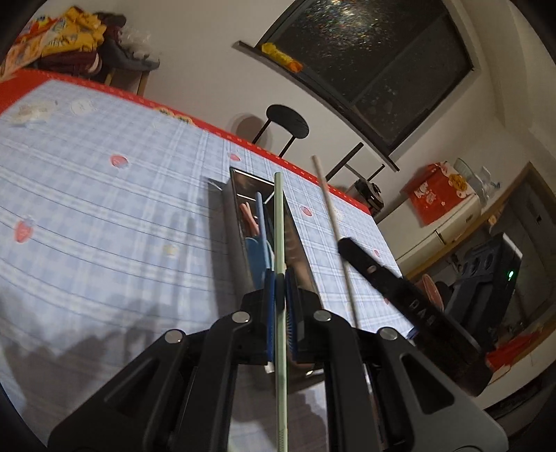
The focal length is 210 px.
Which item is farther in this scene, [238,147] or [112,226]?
[238,147]

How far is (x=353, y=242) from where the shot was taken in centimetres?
17.6

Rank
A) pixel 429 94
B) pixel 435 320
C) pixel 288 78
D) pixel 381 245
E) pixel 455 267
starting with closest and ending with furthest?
1. pixel 435 320
2. pixel 381 245
3. pixel 288 78
4. pixel 429 94
5. pixel 455 267

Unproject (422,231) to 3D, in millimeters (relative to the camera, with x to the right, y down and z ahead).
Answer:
(1241, 72, 1543)

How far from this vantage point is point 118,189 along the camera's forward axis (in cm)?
19.9

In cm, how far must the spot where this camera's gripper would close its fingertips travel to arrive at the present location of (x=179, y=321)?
11.1

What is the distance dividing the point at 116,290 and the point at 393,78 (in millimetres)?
1770

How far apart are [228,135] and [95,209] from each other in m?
0.348

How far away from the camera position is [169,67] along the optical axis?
2.530 feet

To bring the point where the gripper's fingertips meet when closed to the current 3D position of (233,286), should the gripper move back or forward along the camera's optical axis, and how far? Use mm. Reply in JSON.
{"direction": "forward", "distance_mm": 95}

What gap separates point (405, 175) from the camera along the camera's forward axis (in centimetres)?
172.4

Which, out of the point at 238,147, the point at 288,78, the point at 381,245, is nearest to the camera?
the point at 238,147

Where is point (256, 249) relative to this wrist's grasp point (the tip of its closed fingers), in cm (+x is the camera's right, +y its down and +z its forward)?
(-2.5, -0.4, 11.8)

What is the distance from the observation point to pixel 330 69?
1.057 metres

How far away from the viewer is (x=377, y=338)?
6.5 centimetres

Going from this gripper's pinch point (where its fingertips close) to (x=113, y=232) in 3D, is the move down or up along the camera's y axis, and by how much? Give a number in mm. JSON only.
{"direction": "up", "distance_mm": 25}

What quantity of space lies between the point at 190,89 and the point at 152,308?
3.738 ft

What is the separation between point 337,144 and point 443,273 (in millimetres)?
2913

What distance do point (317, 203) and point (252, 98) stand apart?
0.865 metres

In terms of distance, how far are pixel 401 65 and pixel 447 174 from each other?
101.6cm

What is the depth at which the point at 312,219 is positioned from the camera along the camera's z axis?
43.8 cm

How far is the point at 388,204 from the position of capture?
2.005 meters

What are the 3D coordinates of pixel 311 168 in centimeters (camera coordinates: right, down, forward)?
(24.2, -39.7, 150.5)

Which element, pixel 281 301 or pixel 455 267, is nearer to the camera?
pixel 281 301

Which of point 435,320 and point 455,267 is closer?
point 435,320

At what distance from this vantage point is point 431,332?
88 mm

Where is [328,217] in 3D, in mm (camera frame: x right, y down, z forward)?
(117, -13, 494)
